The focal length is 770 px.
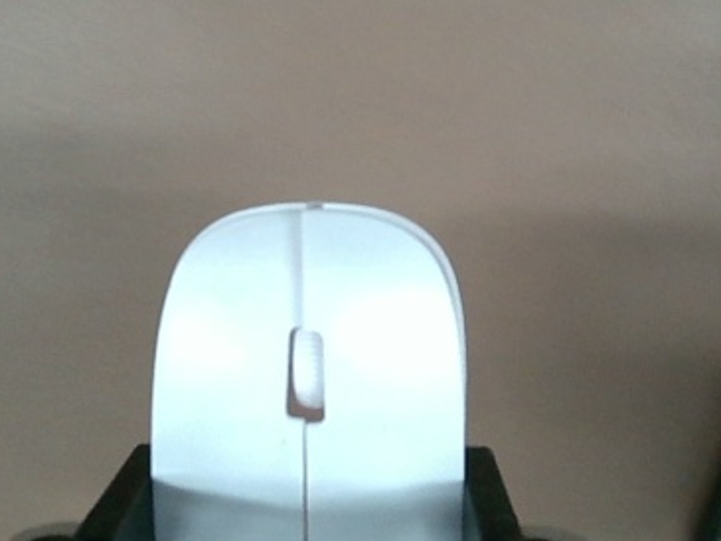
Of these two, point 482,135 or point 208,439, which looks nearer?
point 208,439

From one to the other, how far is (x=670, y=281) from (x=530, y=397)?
6.2cm

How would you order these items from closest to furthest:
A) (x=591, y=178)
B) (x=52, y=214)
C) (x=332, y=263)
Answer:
(x=332, y=263)
(x=591, y=178)
(x=52, y=214)

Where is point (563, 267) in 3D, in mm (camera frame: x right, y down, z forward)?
(69, -1, 262)

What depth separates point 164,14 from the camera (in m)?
0.258

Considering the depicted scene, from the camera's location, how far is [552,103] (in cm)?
25.2

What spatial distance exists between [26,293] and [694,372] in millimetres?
240

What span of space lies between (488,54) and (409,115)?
33 millimetres

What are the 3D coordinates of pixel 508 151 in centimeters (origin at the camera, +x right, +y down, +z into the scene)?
(5.0, -4.0, 25.6)

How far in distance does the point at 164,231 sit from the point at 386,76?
96mm

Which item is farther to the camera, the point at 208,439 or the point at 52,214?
the point at 52,214

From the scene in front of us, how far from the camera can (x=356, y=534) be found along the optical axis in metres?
0.136

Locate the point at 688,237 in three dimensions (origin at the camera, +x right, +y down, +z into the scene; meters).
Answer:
(0.110, -0.011, 0.256)

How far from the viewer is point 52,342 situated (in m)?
0.285

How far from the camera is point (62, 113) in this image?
0.878 feet

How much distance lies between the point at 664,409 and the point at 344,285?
180 mm

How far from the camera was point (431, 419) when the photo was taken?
133 millimetres

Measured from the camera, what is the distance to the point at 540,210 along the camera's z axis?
25.9 cm

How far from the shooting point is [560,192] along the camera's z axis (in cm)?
25.7

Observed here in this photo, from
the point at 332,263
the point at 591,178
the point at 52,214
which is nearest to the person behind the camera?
the point at 332,263

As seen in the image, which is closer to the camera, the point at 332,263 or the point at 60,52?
the point at 332,263

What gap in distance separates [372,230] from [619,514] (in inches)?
7.66

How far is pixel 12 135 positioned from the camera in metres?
0.271
